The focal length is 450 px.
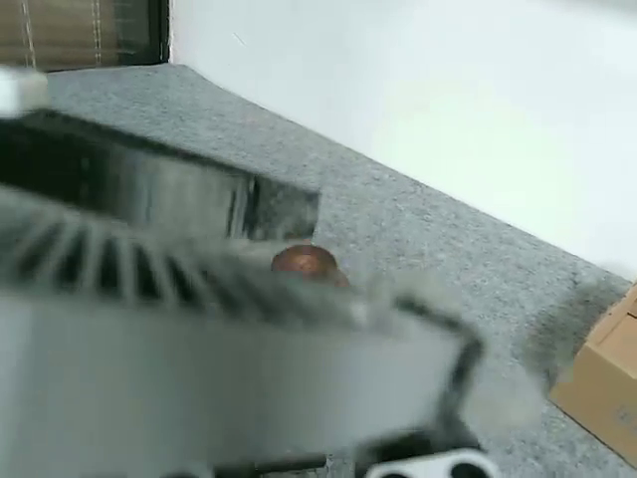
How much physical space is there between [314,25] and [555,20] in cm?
26.3

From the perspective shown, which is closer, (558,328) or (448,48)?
(558,328)

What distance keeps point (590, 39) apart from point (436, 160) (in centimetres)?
17.5

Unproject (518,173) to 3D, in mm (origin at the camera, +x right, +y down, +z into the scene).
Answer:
(186, -65, 445)

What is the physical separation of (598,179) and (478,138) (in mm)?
115

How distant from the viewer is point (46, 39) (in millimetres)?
617

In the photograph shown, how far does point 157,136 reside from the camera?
48.1 cm

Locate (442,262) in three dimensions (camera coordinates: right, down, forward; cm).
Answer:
(9.6, 2.0, 38.2)

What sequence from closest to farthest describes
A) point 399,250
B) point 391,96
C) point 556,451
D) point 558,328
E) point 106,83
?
point 556,451, point 558,328, point 399,250, point 391,96, point 106,83

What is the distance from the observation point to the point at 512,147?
17.31 inches

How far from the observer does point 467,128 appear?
0.46 meters

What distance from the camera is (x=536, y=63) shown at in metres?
0.40

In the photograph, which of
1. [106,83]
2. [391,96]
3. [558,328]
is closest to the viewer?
[558,328]

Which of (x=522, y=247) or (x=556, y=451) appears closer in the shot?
(x=556, y=451)

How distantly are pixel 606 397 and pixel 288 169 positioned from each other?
13.42 inches

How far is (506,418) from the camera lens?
25.9 centimetres

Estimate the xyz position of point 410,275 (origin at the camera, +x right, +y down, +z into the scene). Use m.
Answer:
(0.065, 0.029, 0.358)

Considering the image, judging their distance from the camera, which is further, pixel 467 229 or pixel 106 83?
pixel 106 83

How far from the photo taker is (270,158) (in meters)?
0.49

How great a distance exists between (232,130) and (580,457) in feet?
1.50

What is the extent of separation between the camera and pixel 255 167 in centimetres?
46.4

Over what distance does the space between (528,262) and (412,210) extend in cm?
11.6

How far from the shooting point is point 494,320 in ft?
1.09
